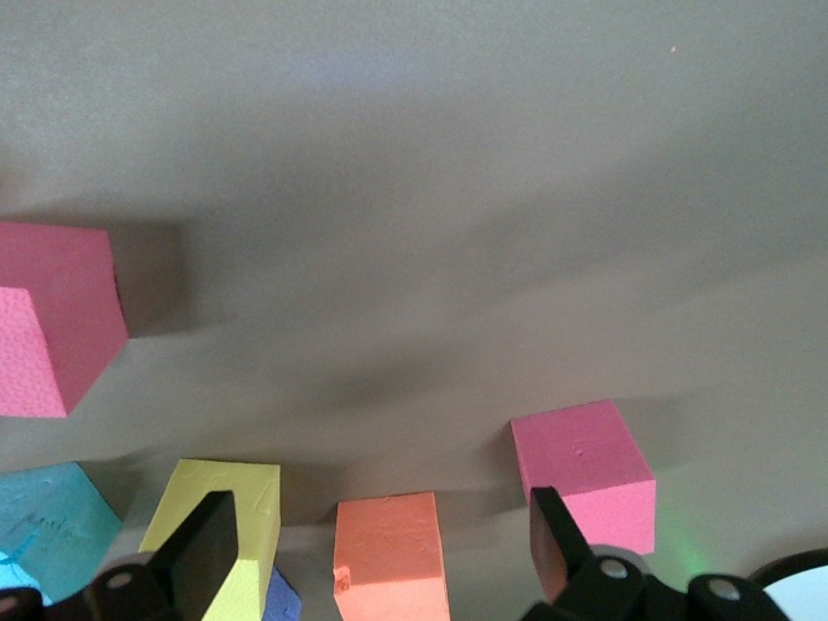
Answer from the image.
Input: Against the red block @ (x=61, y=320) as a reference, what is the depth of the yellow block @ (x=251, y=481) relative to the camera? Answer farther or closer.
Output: Farther.
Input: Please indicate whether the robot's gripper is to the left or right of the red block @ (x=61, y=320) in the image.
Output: Right.
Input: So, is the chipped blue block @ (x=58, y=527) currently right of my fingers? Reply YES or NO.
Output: NO.
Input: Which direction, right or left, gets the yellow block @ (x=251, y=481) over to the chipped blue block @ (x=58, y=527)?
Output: Left.
